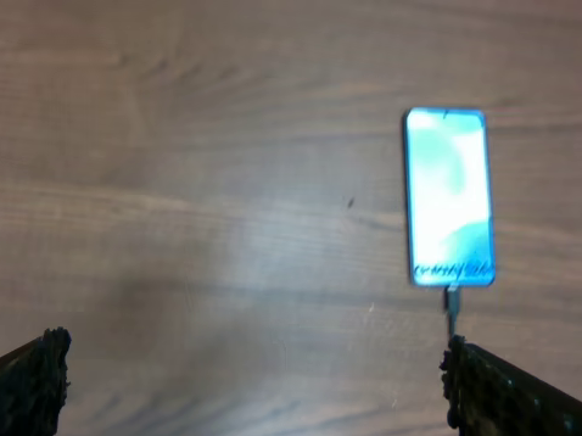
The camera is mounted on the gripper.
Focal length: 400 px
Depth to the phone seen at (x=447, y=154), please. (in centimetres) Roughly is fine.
35 cm

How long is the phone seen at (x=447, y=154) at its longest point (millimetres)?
159 mm

